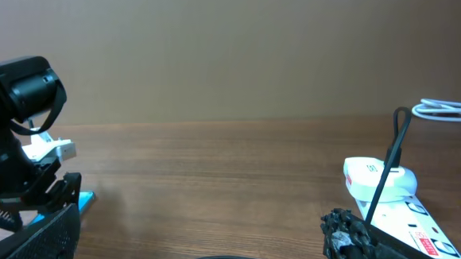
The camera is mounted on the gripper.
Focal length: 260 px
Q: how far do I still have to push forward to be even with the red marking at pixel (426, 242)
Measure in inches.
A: 4.3 inches.
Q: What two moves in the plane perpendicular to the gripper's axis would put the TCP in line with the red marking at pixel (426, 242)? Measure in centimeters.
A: Right by 21.7 centimeters; down by 13.7 centimeters.
